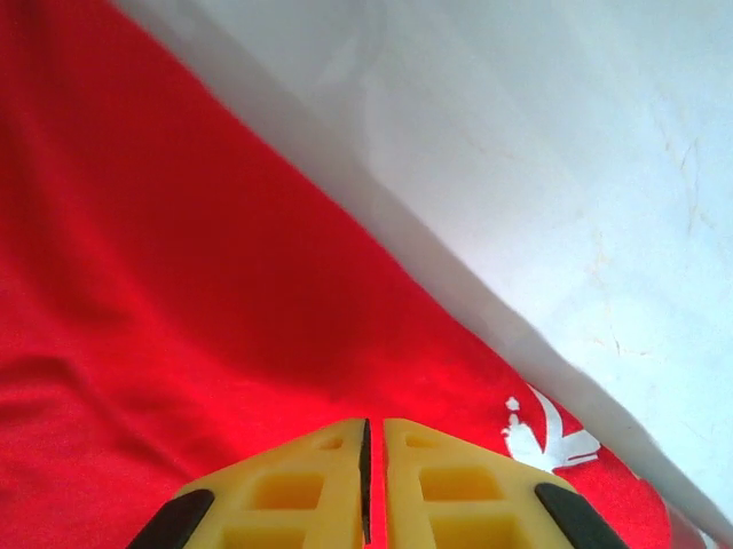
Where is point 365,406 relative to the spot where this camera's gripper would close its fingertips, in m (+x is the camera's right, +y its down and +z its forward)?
(-0.002, -0.002, 0.018)

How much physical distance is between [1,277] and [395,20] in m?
0.096

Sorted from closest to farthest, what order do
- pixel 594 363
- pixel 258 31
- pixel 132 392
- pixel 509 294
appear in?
pixel 258 31 → pixel 132 392 → pixel 509 294 → pixel 594 363

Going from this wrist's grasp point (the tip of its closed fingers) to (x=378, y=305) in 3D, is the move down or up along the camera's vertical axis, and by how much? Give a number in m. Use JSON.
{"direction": "up", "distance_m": 0.027}

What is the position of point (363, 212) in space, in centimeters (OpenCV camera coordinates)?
(-0.1, -1.5, 10.7)

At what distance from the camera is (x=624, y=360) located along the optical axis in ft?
0.516

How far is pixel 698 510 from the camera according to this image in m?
0.235

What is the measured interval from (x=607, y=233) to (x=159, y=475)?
0.456 feet

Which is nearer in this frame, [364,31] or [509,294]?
[364,31]

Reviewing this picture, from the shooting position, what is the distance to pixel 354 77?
91 millimetres

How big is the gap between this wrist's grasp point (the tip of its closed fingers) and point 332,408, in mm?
21

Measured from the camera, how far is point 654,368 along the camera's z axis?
0.164 m

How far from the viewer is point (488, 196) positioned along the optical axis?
0.112m

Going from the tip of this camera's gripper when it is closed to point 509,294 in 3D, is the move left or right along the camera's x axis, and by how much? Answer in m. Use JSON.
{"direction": "right", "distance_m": 0.040}

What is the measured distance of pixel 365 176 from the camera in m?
0.103

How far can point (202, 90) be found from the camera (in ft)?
0.277

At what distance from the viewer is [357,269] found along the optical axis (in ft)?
0.332

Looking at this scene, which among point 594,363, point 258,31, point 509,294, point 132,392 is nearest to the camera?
point 258,31

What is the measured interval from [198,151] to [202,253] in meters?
0.022

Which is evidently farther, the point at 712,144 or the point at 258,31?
the point at 712,144

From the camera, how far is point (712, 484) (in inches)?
8.80

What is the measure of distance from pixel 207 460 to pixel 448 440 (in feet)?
0.227

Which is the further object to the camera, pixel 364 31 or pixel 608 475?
pixel 608 475

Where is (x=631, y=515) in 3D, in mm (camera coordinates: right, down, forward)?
(101, 92, 170)

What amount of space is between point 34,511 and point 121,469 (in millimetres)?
32

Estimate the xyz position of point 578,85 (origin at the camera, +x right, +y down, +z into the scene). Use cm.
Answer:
(4.8, -4.3, 10.2)

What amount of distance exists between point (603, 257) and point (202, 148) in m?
0.111
